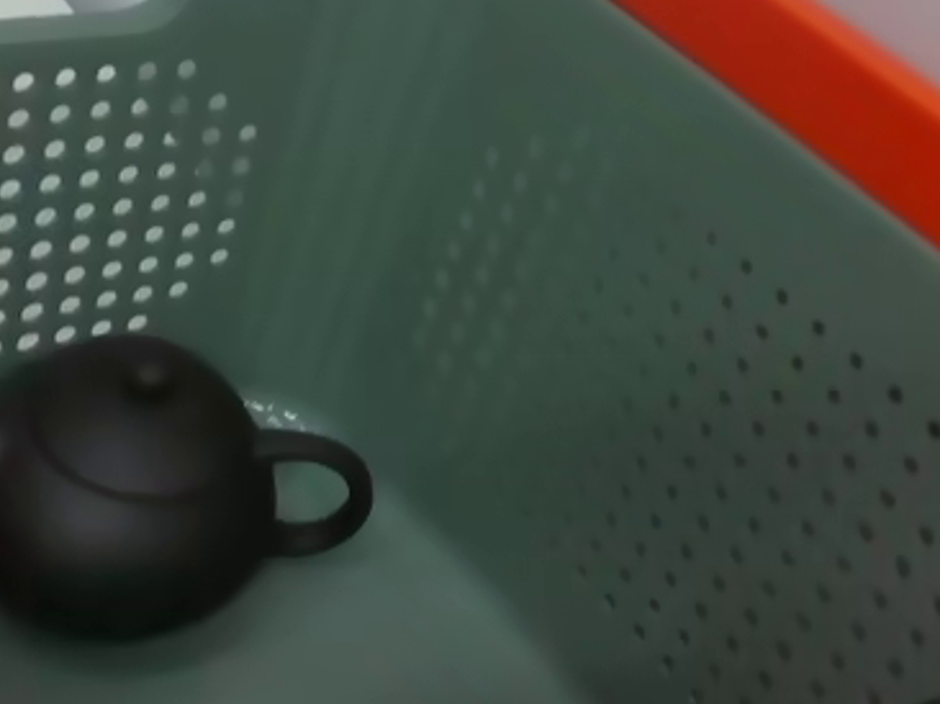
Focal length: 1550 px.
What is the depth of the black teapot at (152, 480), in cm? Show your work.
Real span ≈ 7.2 cm
Endpoints: (110, 336), (193, 617)
Apparent span = √((193 - 110)² + (617 - 336)²) = 293 px
Depth = focal length · real span / apparent span = 1550 · 7.2 / 293 = 38.1 cm
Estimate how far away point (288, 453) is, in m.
0.396
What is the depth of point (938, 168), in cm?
30.8
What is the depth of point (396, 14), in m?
0.396
